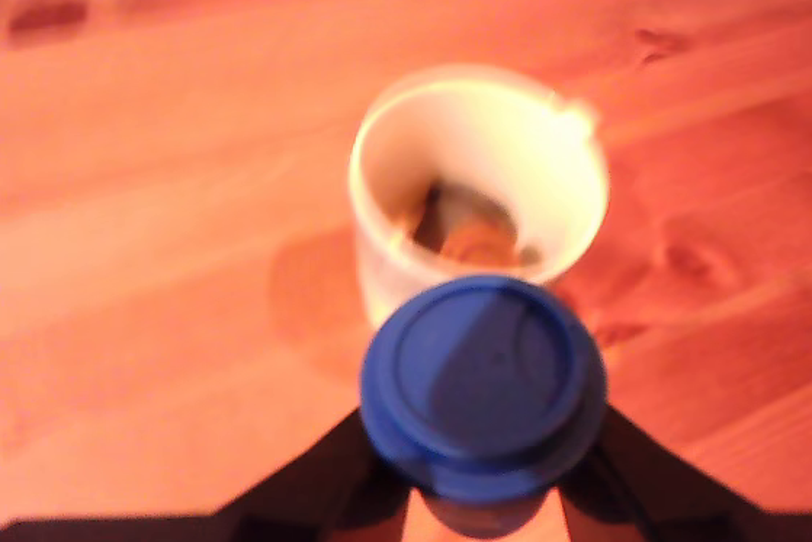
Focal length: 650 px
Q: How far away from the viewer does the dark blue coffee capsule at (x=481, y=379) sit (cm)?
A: 9.4cm from the camera.
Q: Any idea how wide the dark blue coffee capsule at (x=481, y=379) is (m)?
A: I'd say 0.034m.
